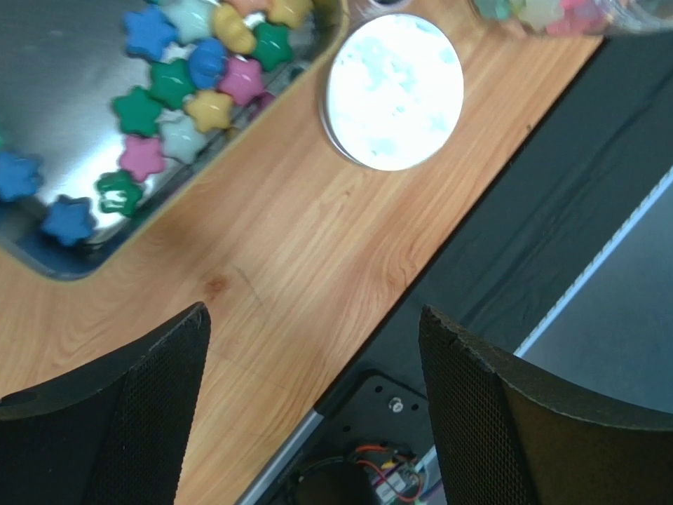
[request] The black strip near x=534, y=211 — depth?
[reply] The black strip near x=534, y=211 sits about 33.3 centimetres away.
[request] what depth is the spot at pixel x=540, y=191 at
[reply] Its depth is about 32.8 centimetres.
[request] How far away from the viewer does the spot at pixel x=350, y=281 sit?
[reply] About 31.0 centimetres from the camera.
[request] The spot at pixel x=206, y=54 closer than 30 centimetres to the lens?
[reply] Yes
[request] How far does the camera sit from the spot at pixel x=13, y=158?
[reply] That's 20.9 centimetres.
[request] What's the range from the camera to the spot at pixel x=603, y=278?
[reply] Approximately 37.8 centimetres.
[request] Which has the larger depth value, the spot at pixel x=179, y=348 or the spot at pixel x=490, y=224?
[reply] The spot at pixel x=490, y=224 sits farther back.
